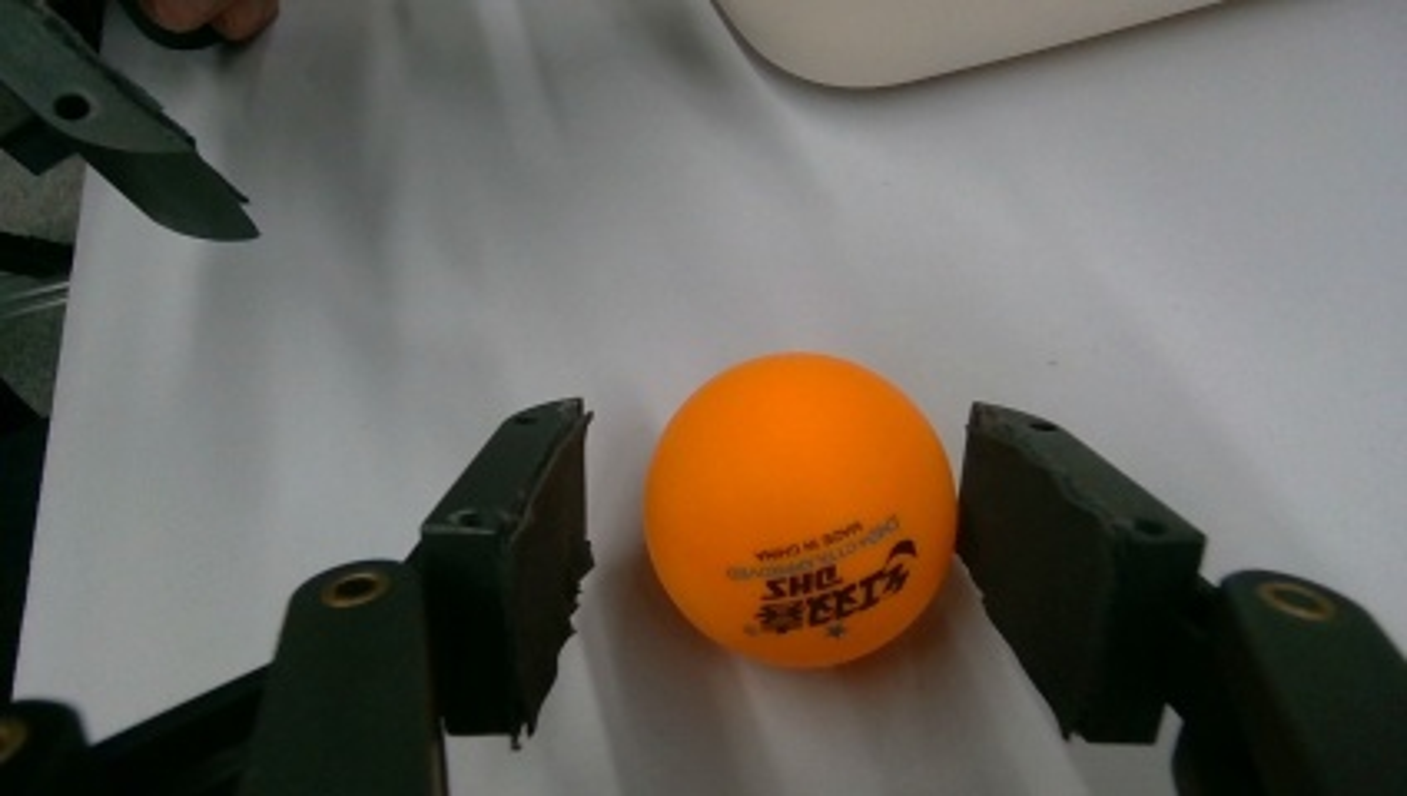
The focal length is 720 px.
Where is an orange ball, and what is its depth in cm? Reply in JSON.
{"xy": [798, 482], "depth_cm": 7.8}
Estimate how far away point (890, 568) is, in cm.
7.9
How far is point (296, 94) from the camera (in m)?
0.18
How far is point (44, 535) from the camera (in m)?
0.12
